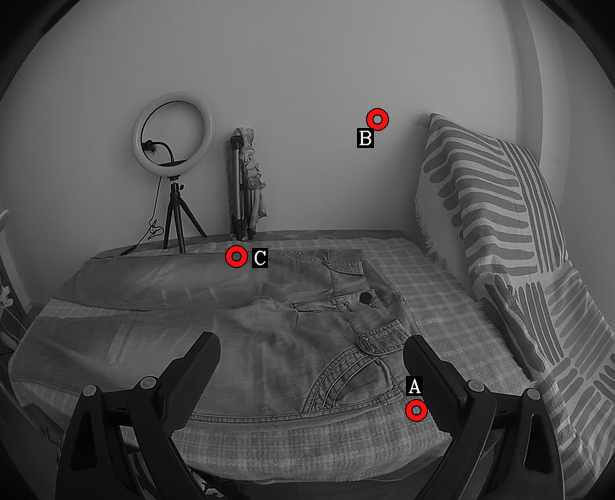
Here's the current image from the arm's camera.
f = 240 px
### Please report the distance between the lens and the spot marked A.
0.246 m

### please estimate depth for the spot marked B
0.600 m

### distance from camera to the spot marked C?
0.591 m

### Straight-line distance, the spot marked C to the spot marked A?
0.521 m

